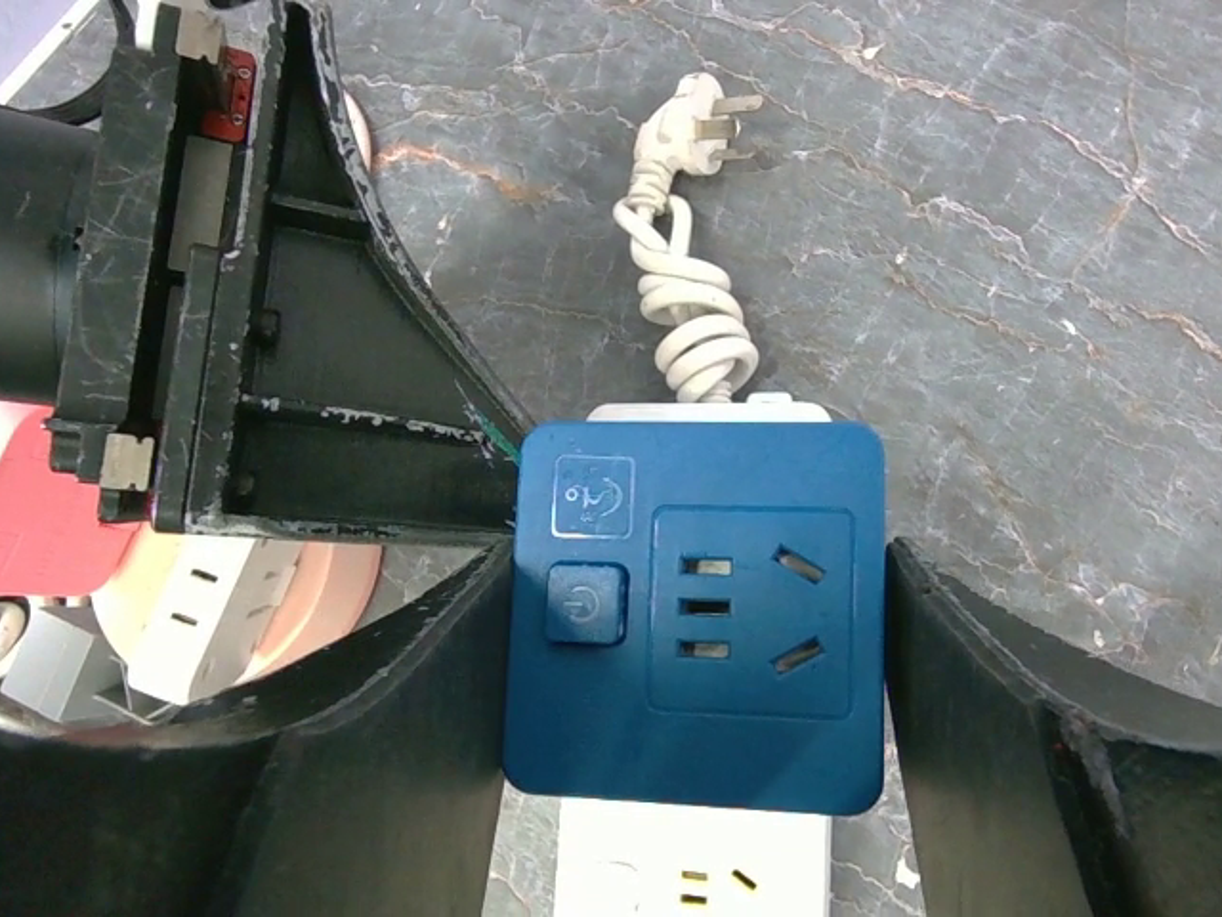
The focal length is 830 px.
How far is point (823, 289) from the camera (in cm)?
28.5
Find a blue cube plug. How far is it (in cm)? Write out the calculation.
Pixel: (695, 639)
Endpoints: (693, 804), (696, 423)
Apparent span = √((696 - 693)² + (804 - 423)²) = 381 px
True span ≈ 5.7 cm
Distance from the camera = focal length × true span / apparent span = 830 × 5.7 / 381 = 12.4 cm
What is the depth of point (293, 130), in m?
0.159
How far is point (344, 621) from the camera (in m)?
0.290
